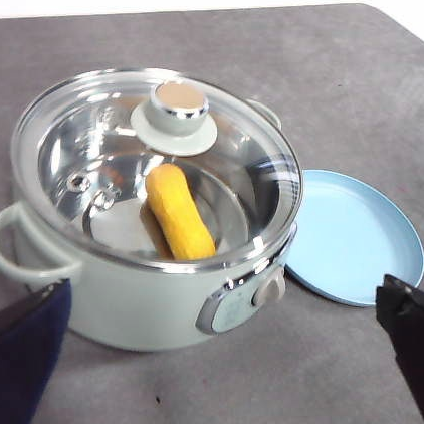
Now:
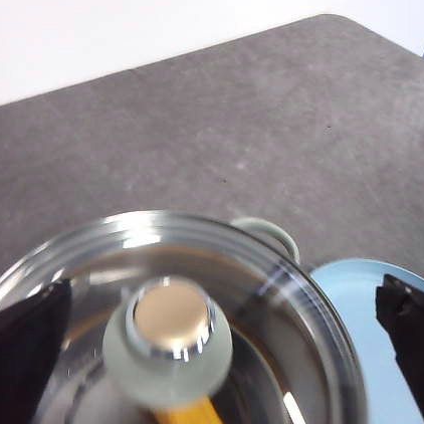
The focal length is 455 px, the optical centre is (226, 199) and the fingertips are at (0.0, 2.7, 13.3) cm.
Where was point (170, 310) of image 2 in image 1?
[180, 97]
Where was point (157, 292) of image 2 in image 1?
[173, 86]
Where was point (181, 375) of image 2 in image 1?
[177, 139]
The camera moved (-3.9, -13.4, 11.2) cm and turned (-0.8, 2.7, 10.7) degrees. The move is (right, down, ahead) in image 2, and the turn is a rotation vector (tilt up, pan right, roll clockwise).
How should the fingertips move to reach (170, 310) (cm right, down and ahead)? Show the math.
Same point in image 1: (180, 97)
Lens distortion: small
Corrected for the turn = (180, 97) rotated by (0.8, -2.7, -10.7) degrees = (139, 102)
Parallax in y = 102 - 310 = -208 px
Pixels from centre = 102 - 199 = -97 px
Depth = (focal length * move down - pixels from centre * move ahead) / parallax = (455 * (-13.4) - (-97) * 11.2) / (-208) = (-6097 - (-1086.4)) / (-208) = -5010.6 / (-208) = 24.1 cm
Right of the camera = (x - centre x) * depth / focal length = (170 - 226) * 24.1 / 455 = -3.0 cm
Down from the camera = (y - centre y) * depth / focal length = (310 - 199) * 24.1 / 455 = 5.9 cm
Offset = (right, down, depth) - fingertips = (-3.0, 5.9, 24.1) - (0.0, 2.7, 13.3) = (-3.0, 3.2, 10.8) cm
Between the fingers? no
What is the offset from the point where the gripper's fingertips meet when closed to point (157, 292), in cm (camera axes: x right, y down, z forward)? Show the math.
Same point in image 1: (173, 86)
Lens distortion: small
Corrected for the turn = (173, 86) rotated by (0.8, -2.7, -10.7) degrees = (130, 92)
Parallax in y = 92 - 292 = -200 px
Pixels from centre = 92 - 199 = -107 px
Depth = (focal length * move down - pixels from centre * move ahead) / parallax = (455 * (-13.4) - (-107) * 11.2) / (-200) = (-6097 - (-1198.4)) / (-200) = -4898.6 / (-200) = 24.5 cm
Right of the camera = (x - centre x) * depth / focal length = (157 - 226) * 24.5 / 455 = -3.7 cm
Down from the camera = (y - centre y) * depth / focal length = (292 - 199) * 24.5 / 455 = 5.0 cm
Offset = (right, down, depth) - fingertips = (-3.7, 5.0, 24.5) - (0.0, 2.7, 13.3) = (-3.7, 2.3, 11.2) cm
Between the fingers? no
